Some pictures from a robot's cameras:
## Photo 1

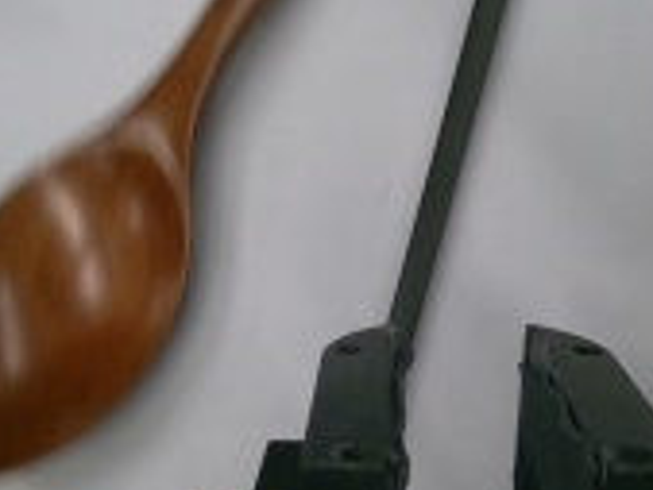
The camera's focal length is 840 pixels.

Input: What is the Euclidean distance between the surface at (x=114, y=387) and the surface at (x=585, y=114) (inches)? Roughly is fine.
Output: Around 4 inches.
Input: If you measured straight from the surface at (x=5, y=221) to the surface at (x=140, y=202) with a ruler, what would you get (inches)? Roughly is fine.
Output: Somewhere around 1 inch.
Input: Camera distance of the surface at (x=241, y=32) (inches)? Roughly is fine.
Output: It's 6 inches away.
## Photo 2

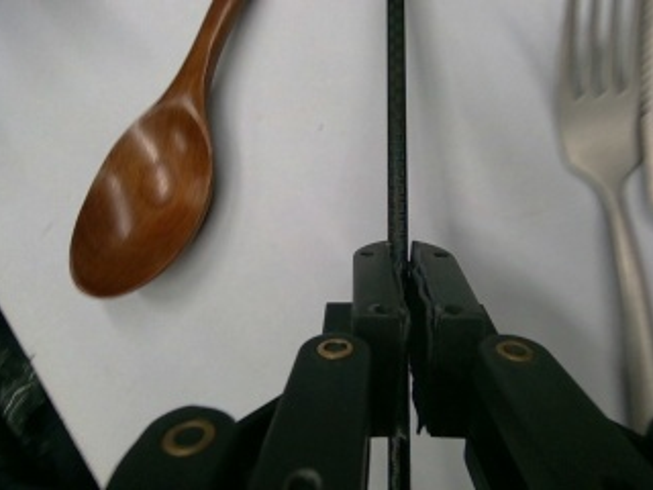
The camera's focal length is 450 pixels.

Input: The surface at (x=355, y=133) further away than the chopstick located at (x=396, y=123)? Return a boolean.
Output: True
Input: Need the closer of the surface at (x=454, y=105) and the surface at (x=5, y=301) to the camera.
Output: Pretty sure it's the surface at (x=454, y=105).
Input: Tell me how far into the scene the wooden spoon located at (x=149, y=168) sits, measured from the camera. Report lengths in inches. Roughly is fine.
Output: Depth: 6 inches.
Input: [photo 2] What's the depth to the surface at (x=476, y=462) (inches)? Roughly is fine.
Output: Around 3 inches.
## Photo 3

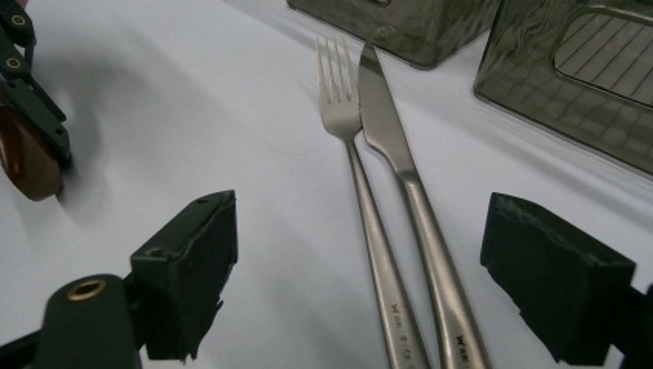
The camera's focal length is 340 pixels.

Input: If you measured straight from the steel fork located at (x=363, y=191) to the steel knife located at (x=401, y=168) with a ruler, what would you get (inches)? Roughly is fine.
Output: Roughly 1 inch in a straight line.
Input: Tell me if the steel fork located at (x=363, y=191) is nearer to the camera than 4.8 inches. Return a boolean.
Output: False
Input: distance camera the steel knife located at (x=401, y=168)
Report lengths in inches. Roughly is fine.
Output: Looks like 6 inches.
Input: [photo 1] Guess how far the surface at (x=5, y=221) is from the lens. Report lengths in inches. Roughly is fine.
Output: Maybe 6 inches.
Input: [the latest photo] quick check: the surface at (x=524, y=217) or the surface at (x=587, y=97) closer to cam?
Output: The surface at (x=524, y=217), I think.
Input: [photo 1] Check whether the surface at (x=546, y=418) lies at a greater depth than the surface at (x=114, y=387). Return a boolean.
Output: False
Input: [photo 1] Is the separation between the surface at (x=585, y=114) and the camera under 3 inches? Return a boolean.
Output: False
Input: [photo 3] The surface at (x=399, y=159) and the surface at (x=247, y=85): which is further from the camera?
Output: The surface at (x=247, y=85), by depth.
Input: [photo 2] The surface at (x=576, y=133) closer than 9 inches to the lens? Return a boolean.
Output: True
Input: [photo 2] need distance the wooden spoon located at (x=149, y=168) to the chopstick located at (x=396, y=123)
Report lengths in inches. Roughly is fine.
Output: I'd say 3 inches.
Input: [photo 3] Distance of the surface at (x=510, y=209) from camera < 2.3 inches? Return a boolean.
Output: False
